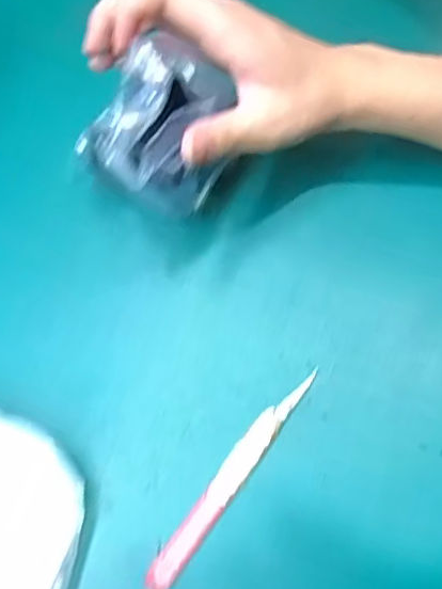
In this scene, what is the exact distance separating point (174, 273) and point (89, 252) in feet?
0.181

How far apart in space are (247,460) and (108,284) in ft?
0.443

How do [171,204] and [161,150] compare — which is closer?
[161,150]

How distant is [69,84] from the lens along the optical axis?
453 mm

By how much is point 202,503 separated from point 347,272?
0.543 feet

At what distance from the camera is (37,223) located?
41.2 cm

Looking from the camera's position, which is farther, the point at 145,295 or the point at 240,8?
the point at 145,295

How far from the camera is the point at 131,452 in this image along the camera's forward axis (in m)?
0.355

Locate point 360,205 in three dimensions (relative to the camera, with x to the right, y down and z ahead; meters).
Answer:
(0.090, -0.058, 0.406)

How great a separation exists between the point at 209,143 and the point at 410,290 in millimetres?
164

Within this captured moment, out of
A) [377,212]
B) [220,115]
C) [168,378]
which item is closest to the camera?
[220,115]

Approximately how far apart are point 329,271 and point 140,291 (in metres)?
0.118

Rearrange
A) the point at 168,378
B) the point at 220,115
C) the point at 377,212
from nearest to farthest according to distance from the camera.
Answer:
1. the point at 220,115
2. the point at 168,378
3. the point at 377,212

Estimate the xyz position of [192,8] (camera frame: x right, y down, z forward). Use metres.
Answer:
(-0.014, -0.140, 0.314)

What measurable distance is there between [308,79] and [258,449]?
205mm

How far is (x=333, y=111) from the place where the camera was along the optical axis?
1.138 ft

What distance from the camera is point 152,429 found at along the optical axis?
0.359m

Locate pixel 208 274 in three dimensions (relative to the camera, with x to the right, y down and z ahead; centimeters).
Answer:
(-0.8, -1.2, 39.0)

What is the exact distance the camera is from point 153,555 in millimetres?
338

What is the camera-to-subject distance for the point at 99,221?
401 mm

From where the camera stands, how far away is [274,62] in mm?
331

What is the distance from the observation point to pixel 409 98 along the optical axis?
1.164ft

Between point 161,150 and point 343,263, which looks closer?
point 161,150
